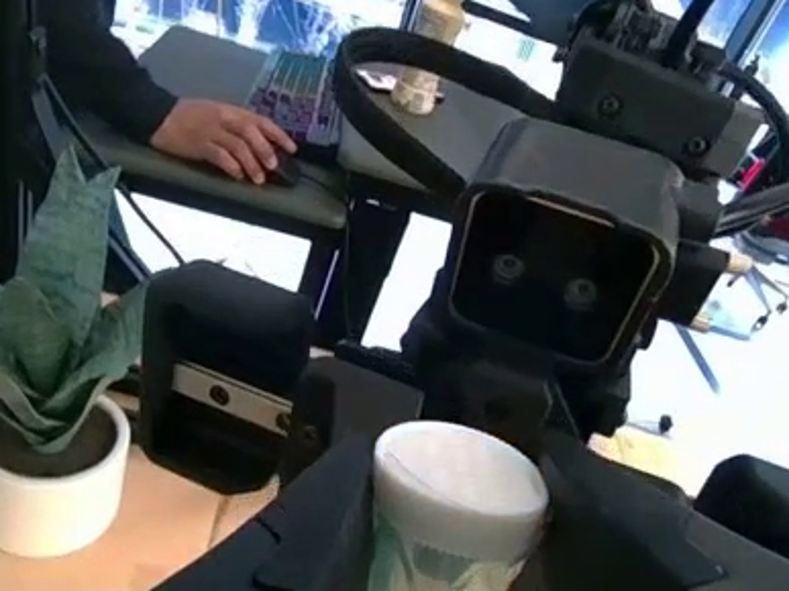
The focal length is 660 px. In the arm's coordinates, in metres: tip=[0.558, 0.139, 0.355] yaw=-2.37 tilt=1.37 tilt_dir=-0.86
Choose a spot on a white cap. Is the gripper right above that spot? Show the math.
White cap: at (457, 484)
Spot straight below the gripper: (460, 457)
Error right in the image: about -0.004 m
Error up in the image: about -0.013 m
Image right, in the arm's axes = (cos(yaw), sin(yaw)) = (cos(-2.37), sin(-2.37)) = (-0.717, -0.697)
Image up, in the arm's axes = (-sin(yaw), cos(yaw)) = (0.697, -0.717)
Move = error right * image right + error up * image up = -0.004 * (-0.717, -0.697) + (-0.013) * (0.697, -0.717) = (-0.006, 0.012) m
Target = tip + move = (0.558, 0.139) + (-0.006, 0.012) = (0.552, 0.151) m
Length of the move = sqrt((-0.006)^2 + 0.012^2) = 0.013 m
Lined up (within 0.02 m)? 0.013 < 0.02, so yes
